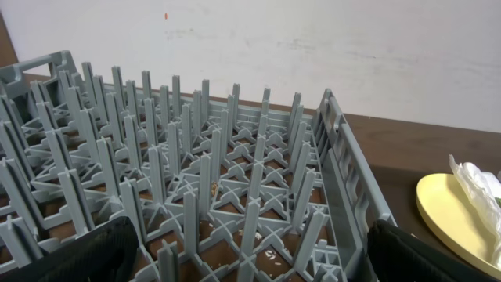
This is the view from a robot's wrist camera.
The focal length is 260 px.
1. How far ahead of the fingertips is the yellow plate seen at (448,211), measured along the gripper's pointing direction?
a. 0.056 metres
b. 0.200 metres
c. 0.106 metres
b
2. Side of the yellow plate with respect to the end effector: left or right?
a. right
b. left
a
